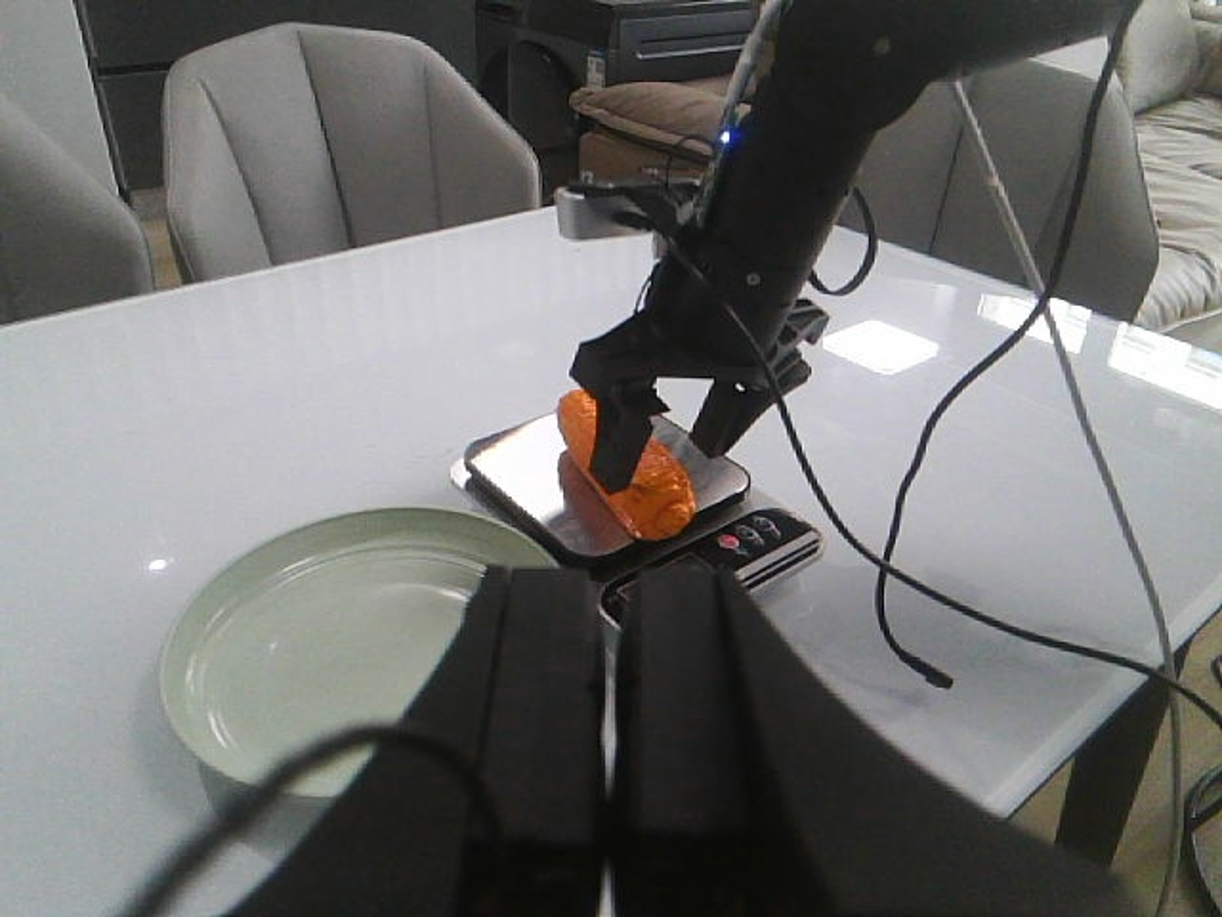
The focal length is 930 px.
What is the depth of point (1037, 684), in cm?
48.1
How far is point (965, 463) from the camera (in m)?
0.66
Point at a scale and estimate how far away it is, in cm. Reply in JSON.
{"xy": [524, 476], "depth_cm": 56.2}
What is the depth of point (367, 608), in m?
0.50
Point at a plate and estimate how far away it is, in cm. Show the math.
Position in the image: (316, 639)
Opposite edges: (197, 755), (447, 511)
Size in pixels = √((447 - 197)² + (755 - 511)²) = 349 px
Actual size ≈ 18.5 cm
Distance from the camera = focal length × actual size / size in pixels = 930 × 18.5 / 349 = 49.3 cm
